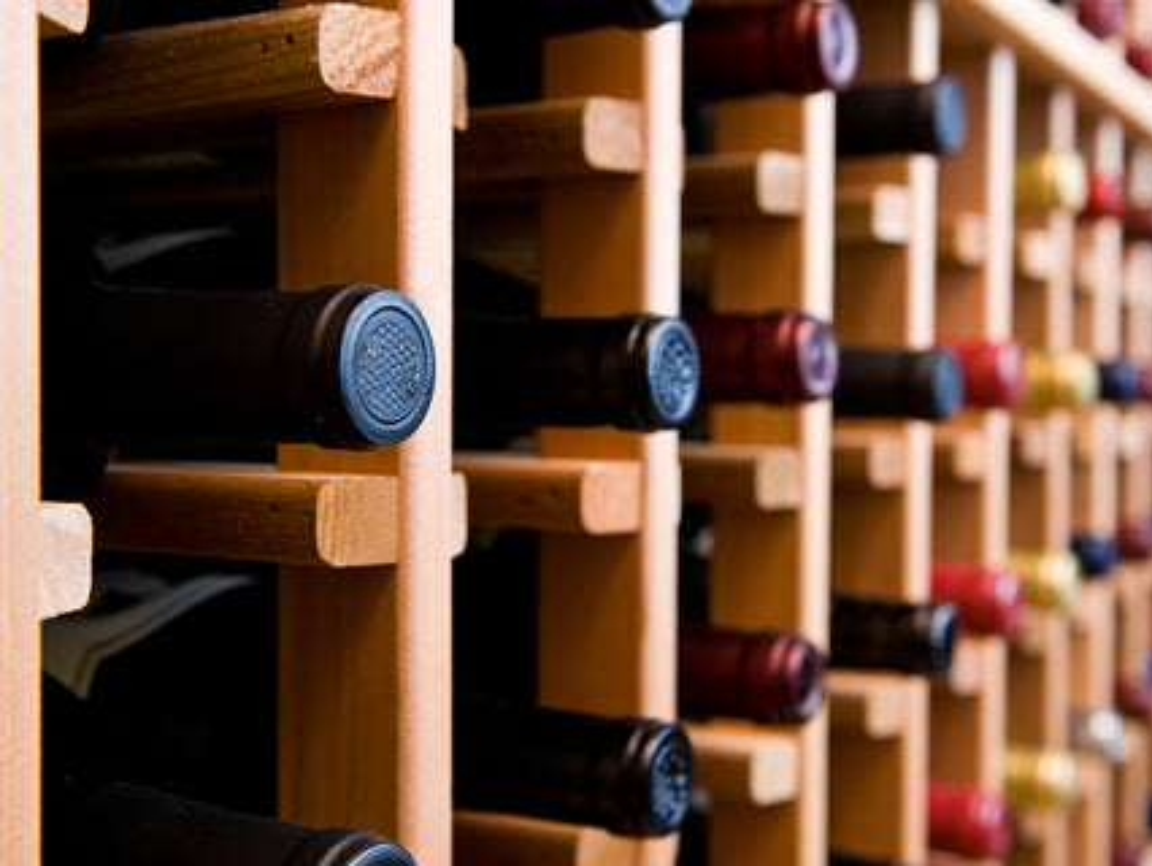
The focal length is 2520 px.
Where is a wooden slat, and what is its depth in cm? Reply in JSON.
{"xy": [250, 515], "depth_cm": 55.8}
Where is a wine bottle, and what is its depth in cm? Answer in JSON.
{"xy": [231, 366], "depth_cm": 51.6}
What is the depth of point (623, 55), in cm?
65.3
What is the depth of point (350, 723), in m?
0.579
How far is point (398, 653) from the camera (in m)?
0.567
